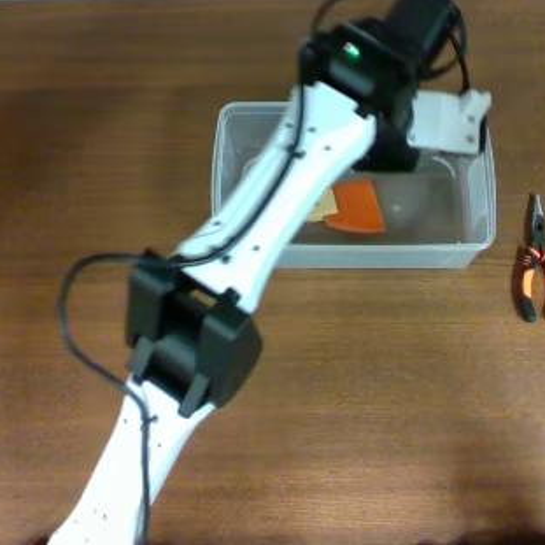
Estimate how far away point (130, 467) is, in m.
0.628
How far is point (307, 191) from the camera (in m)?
0.570
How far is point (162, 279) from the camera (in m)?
0.543
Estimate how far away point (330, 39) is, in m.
0.601
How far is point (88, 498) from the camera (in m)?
0.650
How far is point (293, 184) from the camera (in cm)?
56.6
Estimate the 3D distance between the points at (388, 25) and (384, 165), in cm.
15.8
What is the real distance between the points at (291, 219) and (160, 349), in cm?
13.9
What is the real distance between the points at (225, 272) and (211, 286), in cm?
1.3
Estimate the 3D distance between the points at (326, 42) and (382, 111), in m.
0.066
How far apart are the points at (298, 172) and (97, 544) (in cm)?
35.0
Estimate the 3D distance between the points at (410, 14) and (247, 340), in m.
0.297
